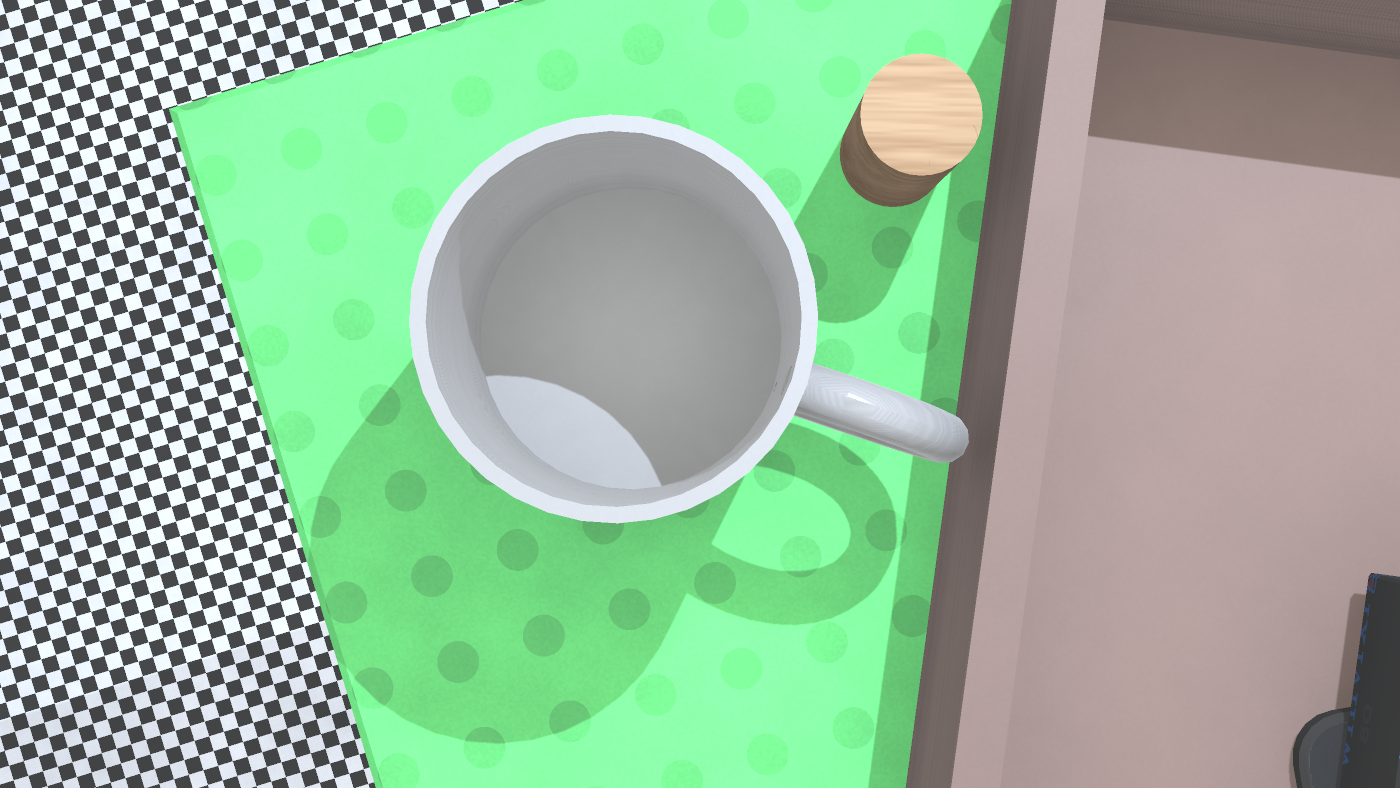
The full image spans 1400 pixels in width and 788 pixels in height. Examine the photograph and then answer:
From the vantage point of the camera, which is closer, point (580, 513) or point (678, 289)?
point (580, 513)

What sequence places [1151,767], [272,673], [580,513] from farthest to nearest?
1. [272,673]
2. [1151,767]
3. [580,513]

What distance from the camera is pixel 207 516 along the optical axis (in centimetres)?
125.4

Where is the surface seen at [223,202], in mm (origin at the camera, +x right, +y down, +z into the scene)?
(-110, -44, 497)

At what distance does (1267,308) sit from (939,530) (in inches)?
3.57

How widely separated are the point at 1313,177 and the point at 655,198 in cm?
15.1

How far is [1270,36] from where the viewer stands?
1.603 feet

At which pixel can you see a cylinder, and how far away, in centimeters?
[910, 129], 43.3 centimeters

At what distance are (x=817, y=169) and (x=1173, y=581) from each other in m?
0.125

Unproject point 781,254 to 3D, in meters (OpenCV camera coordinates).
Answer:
(0.016, -0.027, 0.417)

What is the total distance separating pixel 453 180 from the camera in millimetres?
497

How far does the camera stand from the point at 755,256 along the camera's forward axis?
19.41 inches

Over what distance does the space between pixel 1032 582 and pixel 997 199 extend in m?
0.089

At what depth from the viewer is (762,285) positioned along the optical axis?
49.3cm

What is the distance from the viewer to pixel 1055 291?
422mm

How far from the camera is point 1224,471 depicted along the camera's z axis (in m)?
0.493

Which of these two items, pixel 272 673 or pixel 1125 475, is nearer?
pixel 1125 475

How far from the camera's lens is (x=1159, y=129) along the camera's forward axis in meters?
0.494
